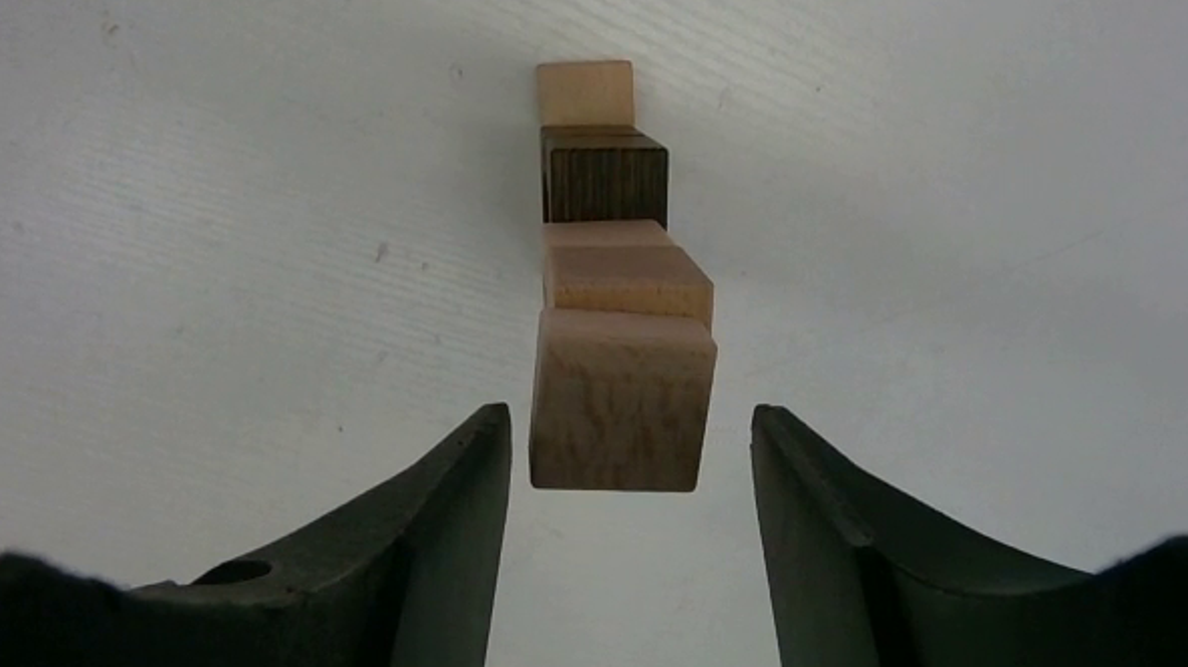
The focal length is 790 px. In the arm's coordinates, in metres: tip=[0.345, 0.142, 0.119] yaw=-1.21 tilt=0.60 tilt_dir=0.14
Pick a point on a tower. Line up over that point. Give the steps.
Tower: at (624, 396)
Going straight down, the gripper lands at: (637, 402)
Gap right in the image ≈ -0.005 m
Gap up in the image ≈ 0.007 m
Image right, in the arm's axes = (cos(yaw), sin(yaw)) = (cos(-1.21), sin(-1.21)) = (0.353, -0.936)
Image up, in the arm's axes = (-sin(yaw), cos(yaw)) = (0.936, 0.353)
Move = gap right * image right + gap up * image up = -0.005 * (0.353, -0.936) + 0.007 * (0.936, 0.353) = (0.005, 0.007) m
Target = tip + move = (0.345, 0.142) + (0.005, 0.007) = (0.350, 0.149) m
Distance to move = sqrt(0.005^2 + 0.007^2) = 0.009 m
Already lined up (within 0.02 m)? 0.009 < 0.02, so yes
